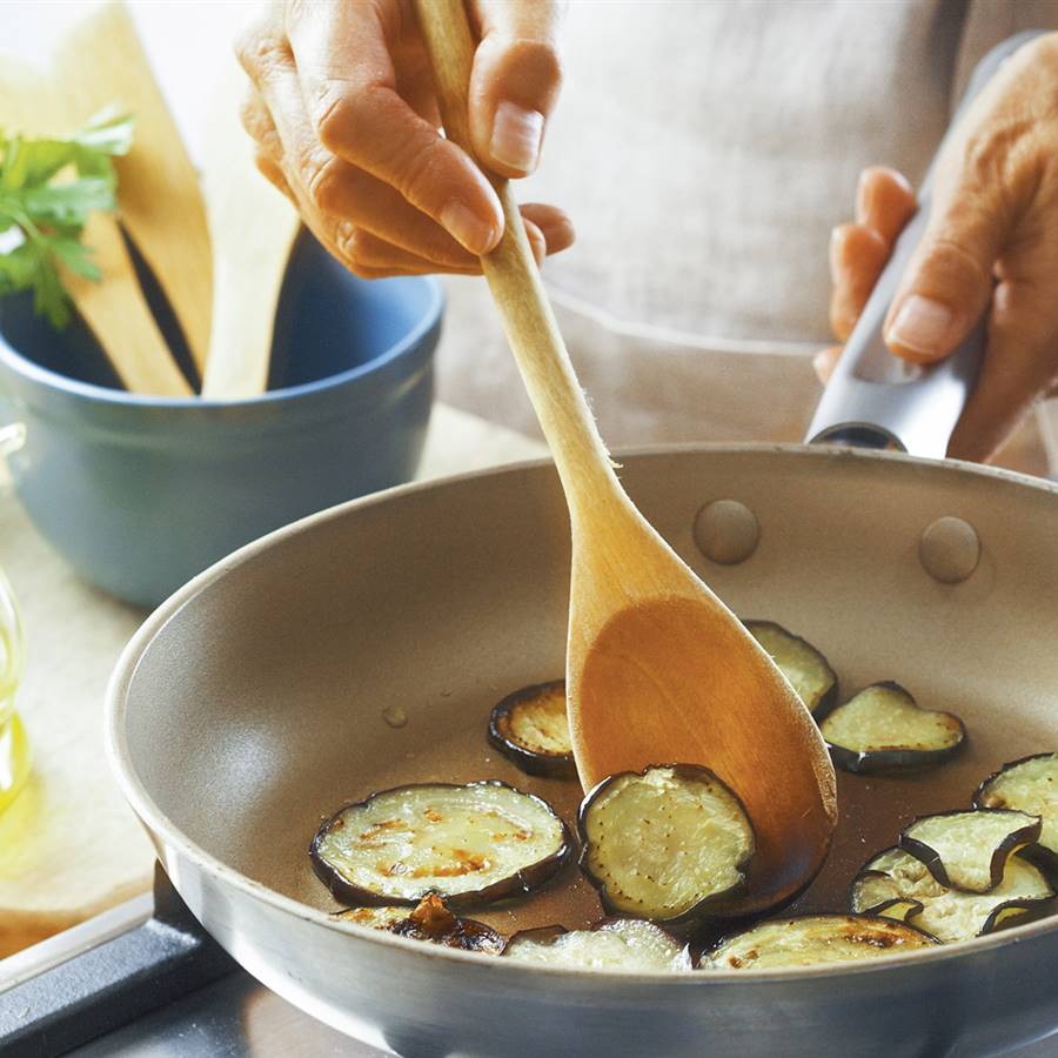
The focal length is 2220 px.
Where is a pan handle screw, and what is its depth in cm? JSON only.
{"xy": [949, 550], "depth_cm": 60.8}
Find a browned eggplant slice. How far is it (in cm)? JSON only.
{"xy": [439, 844], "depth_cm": 53.2}
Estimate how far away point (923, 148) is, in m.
0.791
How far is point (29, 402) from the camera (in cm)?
64.6
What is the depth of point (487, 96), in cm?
54.7
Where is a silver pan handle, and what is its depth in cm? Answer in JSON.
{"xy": [888, 380], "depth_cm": 61.6}
